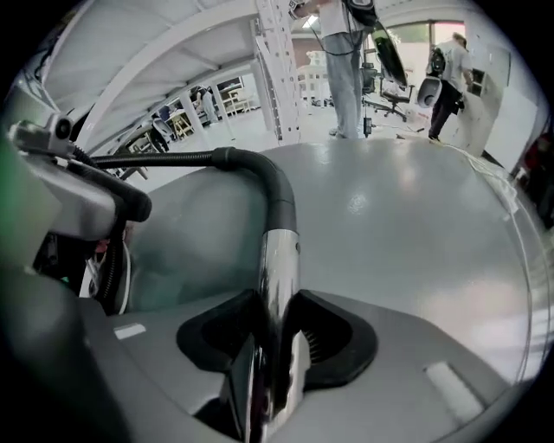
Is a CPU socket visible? No
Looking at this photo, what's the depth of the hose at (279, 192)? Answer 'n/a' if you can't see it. Approximately 13.6cm
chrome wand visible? Yes
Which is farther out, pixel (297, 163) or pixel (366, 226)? Pixel (297, 163)
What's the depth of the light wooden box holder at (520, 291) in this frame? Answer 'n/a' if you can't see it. n/a
